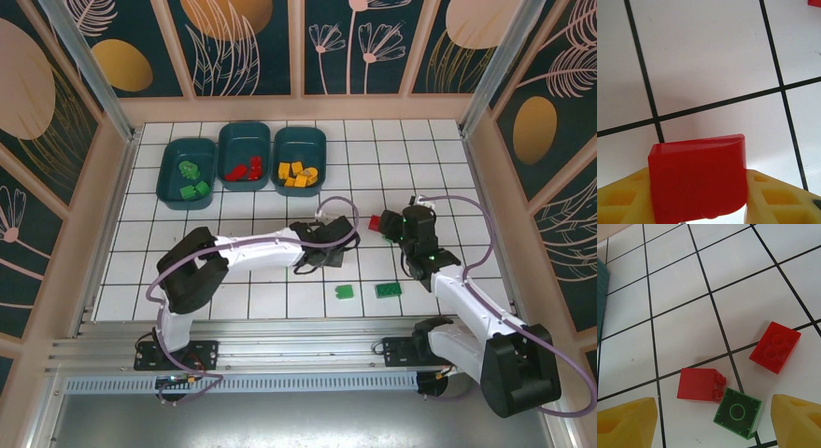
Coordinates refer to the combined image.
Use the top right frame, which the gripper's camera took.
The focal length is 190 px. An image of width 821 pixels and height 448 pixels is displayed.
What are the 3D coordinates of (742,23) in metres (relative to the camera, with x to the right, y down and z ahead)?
(0.026, -0.067, 0.143)

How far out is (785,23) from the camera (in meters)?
0.150

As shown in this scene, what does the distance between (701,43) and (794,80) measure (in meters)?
0.079

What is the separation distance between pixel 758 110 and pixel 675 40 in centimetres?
8.1

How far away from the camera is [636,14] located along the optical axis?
127 mm

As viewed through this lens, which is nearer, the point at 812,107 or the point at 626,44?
the point at 626,44

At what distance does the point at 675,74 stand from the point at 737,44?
52mm

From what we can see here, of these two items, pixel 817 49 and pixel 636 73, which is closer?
pixel 636 73

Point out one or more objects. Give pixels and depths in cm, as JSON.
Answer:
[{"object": "red brick", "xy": [697, 175], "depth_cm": 4.1}, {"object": "tabletop", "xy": [710, 56], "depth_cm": 13.7}]

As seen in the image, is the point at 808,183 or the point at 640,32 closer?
the point at 640,32

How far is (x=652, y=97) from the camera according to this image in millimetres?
129

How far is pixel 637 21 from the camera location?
0.417 ft

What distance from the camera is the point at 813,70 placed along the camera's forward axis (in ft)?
0.506

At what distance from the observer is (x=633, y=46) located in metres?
0.126

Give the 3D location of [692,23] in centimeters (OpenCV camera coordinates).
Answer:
(-1.2, -6.5, 13.5)

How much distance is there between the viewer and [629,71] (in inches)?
4.94

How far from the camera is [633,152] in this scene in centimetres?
12.6

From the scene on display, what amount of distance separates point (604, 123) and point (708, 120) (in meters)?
0.073
